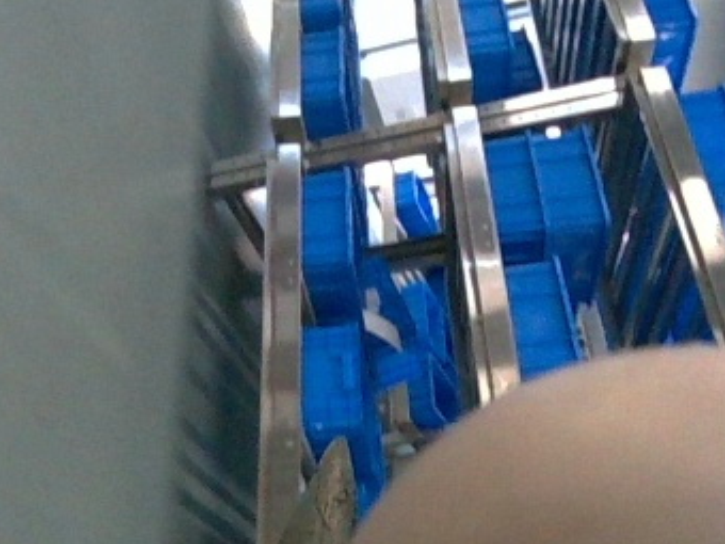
(1) Work out how far point x=700, y=329 is from the camera's viewpoint. Use inches. Number only.
Solution: 87.3
(2) Work out how far point x=551, y=461 is from the camera's viewpoint. Use inches. Number only.
Solution: 3.3
(3) Work out how far point x=630, y=517 is from the camera's viewpoint. Use inches. Number only.
Solution: 3.1
(4) Work out how far point x=523, y=461 is from the camera's viewpoint. Use inches. Number only.
Solution: 3.4
